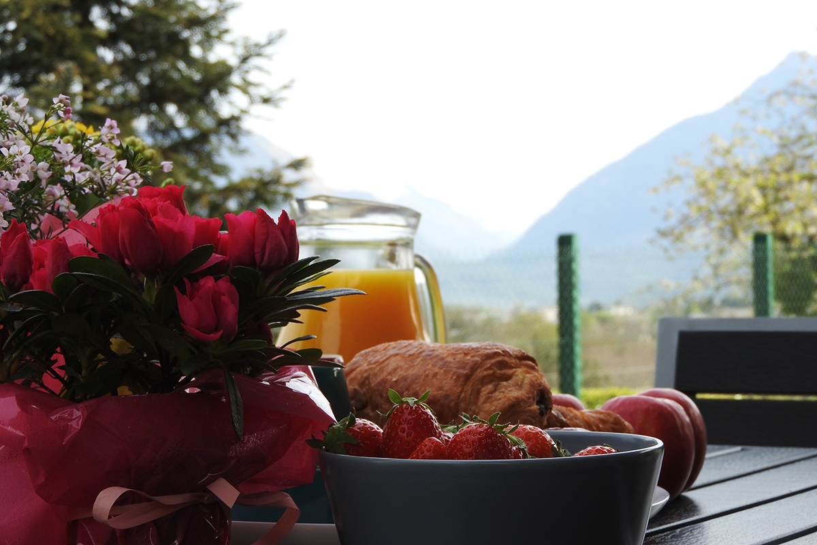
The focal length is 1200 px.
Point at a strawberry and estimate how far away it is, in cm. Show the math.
Position in the image: (351, 438)
Edge pixels: (306, 439), (382, 437)
Size in the image = sqrt((382 - 306)^2 + (439 - 437)^2) = 76 px
True size ≈ 3.8 cm
Depth = focal length * true size / size in the image = 1200 * 3.8 / 76 = 60.0 cm
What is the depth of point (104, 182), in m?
0.688
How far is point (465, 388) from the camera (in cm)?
73.9
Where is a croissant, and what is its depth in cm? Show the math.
Position in the image: (451, 380)
Edge pixels: (344, 373), (549, 388)
Size in the image = sqrt((549 - 344)^2 + (388 - 373)^2) = 206 px
True size ≈ 12.9 cm
Depth = focal length * true size / size in the image = 1200 * 12.9 / 206 = 75.1 cm
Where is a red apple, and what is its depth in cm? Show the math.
Position in the image: (663, 430)
Edge pixels: (634, 396), (689, 477)
Size in the image = sqrt((689 - 634)^2 + (477 - 396)^2) = 98 px
True size ≈ 6.4 cm
Depth = focal length * true size / size in the image = 1200 * 6.4 / 98 = 78.4 cm
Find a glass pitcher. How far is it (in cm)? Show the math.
Position in the image: (367, 272)
Edge pixels: (333, 197), (392, 339)
Size in the image = sqrt((392 - 333)^2 + (339 - 197)^2) = 154 px
True size ≈ 12.6 cm
Depth = focal length * true size / size in the image = 1200 * 12.6 / 154 = 98.2 cm
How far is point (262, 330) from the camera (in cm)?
56.1
